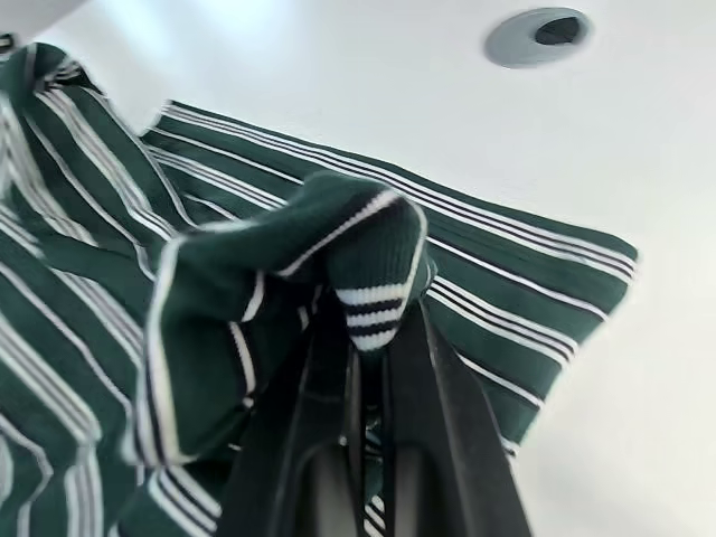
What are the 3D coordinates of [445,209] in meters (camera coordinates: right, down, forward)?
(0.038, -0.033, 0.153)

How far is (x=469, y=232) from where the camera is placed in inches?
5.64

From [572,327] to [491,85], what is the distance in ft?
0.468

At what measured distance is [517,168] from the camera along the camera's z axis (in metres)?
0.153

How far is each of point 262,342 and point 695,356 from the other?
12.9 cm

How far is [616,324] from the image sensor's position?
0.366ft

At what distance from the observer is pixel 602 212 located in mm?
132

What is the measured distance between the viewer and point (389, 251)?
2.52 inches

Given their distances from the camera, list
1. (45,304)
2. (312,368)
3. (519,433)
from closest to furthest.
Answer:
(312,368)
(519,433)
(45,304)

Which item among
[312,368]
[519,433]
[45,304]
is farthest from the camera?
[45,304]

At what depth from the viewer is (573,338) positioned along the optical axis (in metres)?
0.112

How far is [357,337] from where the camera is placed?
66 mm

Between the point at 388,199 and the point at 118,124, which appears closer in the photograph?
the point at 388,199

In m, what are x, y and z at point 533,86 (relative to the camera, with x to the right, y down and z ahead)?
(0.089, -0.103, 0.177)

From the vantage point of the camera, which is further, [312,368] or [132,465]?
[132,465]

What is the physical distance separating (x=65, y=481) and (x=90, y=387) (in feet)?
0.122

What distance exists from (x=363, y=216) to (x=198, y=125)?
24.0 cm

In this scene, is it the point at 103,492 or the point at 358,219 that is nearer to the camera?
the point at 358,219

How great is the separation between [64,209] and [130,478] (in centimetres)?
16.2

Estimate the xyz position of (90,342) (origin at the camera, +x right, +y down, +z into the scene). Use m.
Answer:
(-0.129, 0.028, 0.160)

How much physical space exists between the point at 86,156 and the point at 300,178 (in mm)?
136

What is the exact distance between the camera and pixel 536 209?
14.0cm

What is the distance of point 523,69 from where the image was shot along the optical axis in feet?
0.608
